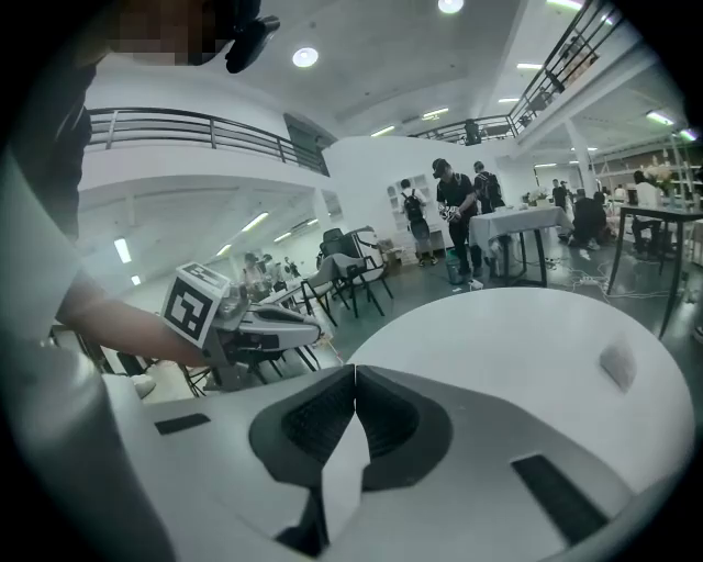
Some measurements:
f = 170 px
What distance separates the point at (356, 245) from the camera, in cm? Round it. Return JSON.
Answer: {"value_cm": 331}
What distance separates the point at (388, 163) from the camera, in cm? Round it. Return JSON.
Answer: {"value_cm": 355}
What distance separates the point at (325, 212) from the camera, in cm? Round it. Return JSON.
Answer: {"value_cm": 388}
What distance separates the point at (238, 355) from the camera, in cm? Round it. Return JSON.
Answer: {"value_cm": 17}
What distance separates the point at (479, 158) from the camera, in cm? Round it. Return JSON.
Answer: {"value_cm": 285}
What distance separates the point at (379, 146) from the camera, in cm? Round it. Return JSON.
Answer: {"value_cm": 349}
